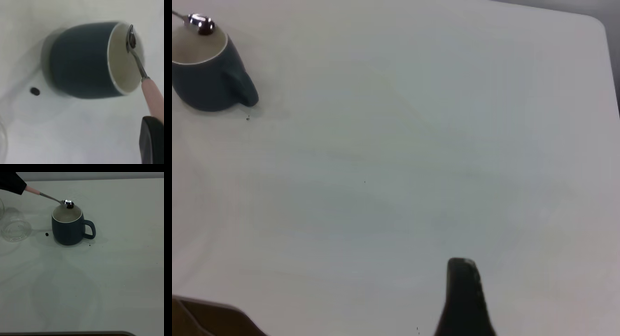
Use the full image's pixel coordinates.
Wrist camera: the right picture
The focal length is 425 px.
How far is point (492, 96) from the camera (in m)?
0.623
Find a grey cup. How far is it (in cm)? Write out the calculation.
Location: (202, 80)
Edge pixels: (215, 30), (215, 110)
Size in the image = 110 − 30 = 80 px
True size ≈ 10.1 cm
Distance from the camera = focal length × true size ÷ size in the image = 425 × 10.1 ÷ 80 = 53.7 cm
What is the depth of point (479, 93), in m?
0.625
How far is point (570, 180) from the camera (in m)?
0.554
